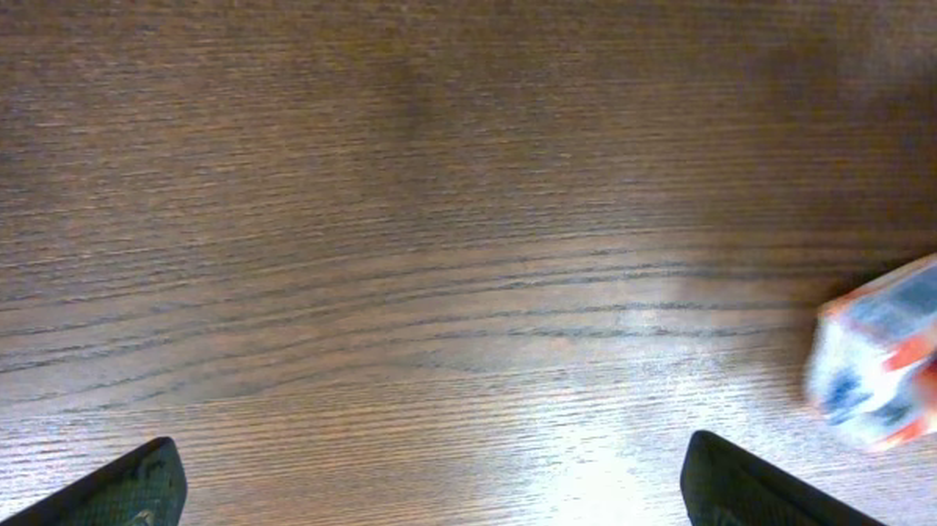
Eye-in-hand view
1. After going 50 mm forward, am I still short of the orange-and-white crinkled packet?
Yes.
2. For the next grasp on the orange-and-white crinkled packet, shift left or shift right?
Right.
